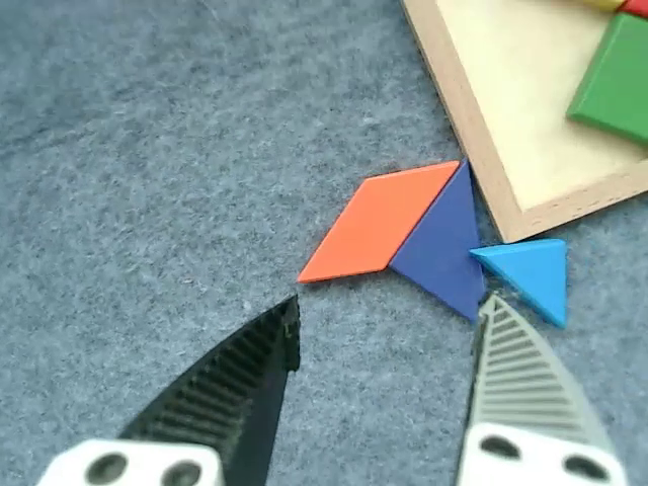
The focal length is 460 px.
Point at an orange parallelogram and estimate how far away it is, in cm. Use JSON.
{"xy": [388, 205], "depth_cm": 16.9}
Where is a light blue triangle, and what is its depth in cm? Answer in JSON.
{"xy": [532, 267], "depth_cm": 16.5}
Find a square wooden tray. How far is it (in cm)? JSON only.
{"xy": [507, 61], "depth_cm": 16.0}
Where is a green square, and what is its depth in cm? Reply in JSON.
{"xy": [611, 100], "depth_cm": 15.1}
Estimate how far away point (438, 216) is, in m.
0.17
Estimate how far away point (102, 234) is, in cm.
19.8
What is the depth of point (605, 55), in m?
0.15
